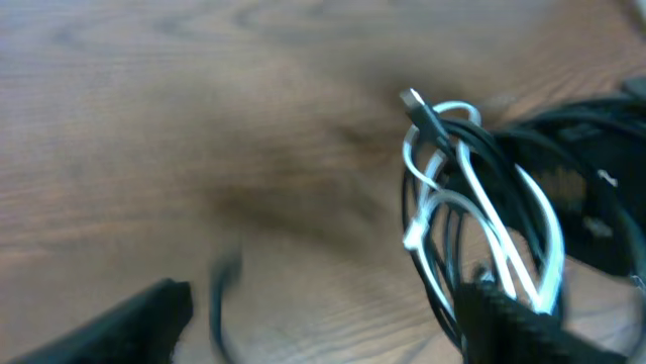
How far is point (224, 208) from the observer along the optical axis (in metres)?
0.321

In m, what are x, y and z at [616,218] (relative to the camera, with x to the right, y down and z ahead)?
(0.110, 0.014, 0.123)

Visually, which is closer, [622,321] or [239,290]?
[239,290]

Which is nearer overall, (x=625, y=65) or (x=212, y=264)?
(x=212, y=264)

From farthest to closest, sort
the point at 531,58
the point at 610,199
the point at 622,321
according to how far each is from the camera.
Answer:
the point at 531,58, the point at 622,321, the point at 610,199

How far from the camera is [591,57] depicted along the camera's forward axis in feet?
1.778

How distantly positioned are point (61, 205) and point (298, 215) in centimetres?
21.6

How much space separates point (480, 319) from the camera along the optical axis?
0.282 feet

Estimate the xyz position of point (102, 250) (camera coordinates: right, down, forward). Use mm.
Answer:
(-196, 60, 285)

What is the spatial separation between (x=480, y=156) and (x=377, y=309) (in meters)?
0.206

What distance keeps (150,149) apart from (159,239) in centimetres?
9.6

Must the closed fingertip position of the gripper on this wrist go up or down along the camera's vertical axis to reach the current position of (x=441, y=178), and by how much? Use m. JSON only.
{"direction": "up", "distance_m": 0.036}

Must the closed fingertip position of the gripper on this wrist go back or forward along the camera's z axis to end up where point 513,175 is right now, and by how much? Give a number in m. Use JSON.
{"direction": "forward", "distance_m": 0.051}

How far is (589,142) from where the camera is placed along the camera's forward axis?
12.5cm

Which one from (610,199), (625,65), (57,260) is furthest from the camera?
(625,65)

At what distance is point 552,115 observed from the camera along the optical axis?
0.140m

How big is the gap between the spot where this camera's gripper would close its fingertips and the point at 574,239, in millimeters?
114

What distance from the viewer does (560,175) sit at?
0.134 meters

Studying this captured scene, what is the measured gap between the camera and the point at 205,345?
271mm

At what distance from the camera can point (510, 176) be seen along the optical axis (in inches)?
5.78

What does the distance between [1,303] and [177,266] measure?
0.129m

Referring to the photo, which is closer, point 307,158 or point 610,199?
point 610,199

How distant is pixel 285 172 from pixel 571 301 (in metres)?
0.337

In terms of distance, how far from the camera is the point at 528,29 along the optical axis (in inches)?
21.24

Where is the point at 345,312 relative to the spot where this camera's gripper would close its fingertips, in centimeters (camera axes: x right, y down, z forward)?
(1.9, 8.7, 20.7)

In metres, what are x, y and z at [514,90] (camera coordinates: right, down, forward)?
(0.273, -0.133, 0.471)
